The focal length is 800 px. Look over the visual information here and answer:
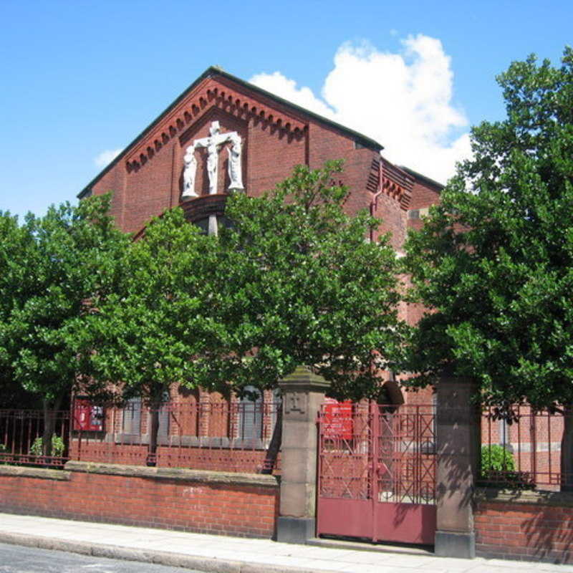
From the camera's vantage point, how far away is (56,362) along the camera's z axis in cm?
1917

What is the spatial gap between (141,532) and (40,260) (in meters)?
8.32

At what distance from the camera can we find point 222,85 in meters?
27.0

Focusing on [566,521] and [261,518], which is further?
[261,518]

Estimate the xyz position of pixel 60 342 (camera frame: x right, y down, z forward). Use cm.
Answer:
(-548, 136, 1930)

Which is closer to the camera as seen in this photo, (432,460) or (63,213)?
(432,460)

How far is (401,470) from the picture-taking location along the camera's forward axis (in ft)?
42.1

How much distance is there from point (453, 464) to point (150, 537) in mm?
5559

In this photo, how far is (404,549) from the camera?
12523 millimetres

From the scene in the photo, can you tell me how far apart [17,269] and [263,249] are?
7.14 meters

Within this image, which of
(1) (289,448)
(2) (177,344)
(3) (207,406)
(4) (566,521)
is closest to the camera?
(4) (566,521)

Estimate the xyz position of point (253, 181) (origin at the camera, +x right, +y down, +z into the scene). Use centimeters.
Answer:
(-103, -333, 2527)

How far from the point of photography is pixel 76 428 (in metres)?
18.3

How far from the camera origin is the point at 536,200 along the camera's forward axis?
1202 centimetres

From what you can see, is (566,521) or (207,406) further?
(207,406)

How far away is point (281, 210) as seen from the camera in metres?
17.6

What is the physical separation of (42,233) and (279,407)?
890 centimetres

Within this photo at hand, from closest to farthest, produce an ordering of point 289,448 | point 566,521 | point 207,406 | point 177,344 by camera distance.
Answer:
1. point 566,521
2. point 289,448
3. point 177,344
4. point 207,406

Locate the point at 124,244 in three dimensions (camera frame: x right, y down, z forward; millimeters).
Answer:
(-4377, -1131, 21469)

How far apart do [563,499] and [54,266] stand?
1371cm

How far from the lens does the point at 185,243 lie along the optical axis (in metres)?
20.6

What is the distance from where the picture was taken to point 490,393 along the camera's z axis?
39.1 ft

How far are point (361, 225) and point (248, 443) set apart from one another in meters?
6.18
